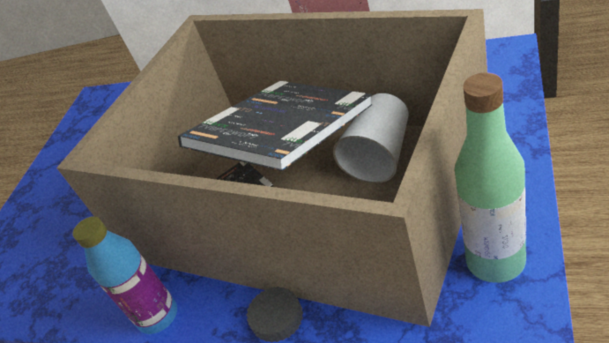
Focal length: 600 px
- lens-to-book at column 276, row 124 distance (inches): 26.2
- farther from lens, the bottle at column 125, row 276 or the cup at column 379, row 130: cup
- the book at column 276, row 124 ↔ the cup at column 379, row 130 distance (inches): 4.9
